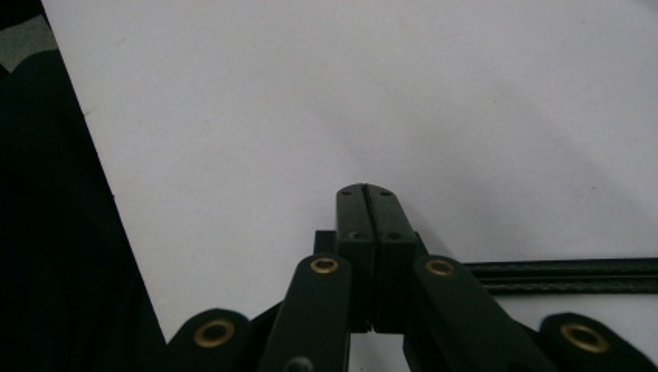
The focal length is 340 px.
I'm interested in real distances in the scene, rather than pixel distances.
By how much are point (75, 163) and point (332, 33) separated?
208 mm

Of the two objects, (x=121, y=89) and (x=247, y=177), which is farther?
(x=121, y=89)

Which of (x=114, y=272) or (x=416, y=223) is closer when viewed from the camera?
(x=416, y=223)

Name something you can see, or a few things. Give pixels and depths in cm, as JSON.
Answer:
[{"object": "black chopsticks", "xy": [565, 275], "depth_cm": 9.6}]

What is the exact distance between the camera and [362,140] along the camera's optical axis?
13.5 cm

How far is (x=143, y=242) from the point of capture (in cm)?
13.1

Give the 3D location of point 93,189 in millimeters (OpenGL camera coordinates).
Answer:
(-168, -3, -240)

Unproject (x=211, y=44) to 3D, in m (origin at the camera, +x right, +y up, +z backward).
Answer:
(-0.059, 0.071, -0.169)

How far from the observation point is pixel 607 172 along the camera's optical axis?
11.6cm

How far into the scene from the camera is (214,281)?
121mm

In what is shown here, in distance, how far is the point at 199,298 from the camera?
0.391 ft

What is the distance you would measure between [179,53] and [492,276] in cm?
17.1

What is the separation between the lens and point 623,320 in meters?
0.098

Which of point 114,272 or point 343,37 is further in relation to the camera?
point 114,272

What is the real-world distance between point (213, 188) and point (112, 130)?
0.063 meters

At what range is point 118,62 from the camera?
174 millimetres

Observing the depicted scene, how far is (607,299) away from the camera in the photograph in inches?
3.87

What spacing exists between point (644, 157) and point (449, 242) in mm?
75
